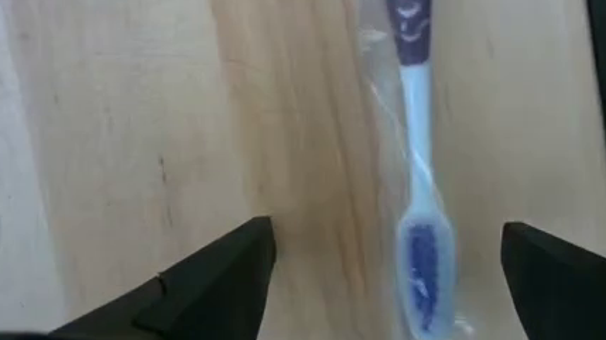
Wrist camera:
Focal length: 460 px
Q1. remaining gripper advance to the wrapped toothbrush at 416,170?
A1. The wrapped toothbrush at 416,170 is 0.4 inches ahead.

